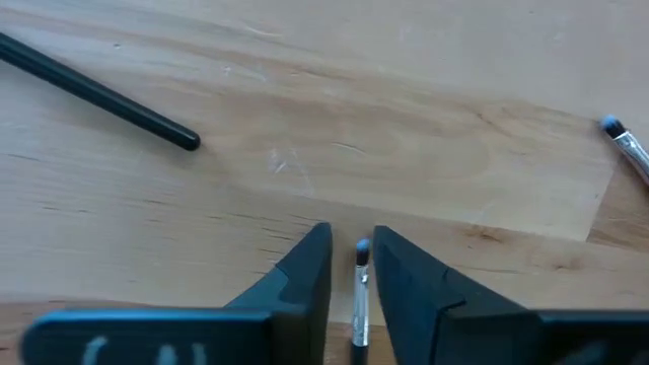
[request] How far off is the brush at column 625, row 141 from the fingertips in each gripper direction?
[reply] Right by 8.4 centimetres, up by 3.3 centimetres, forward by 0.5 centimetres
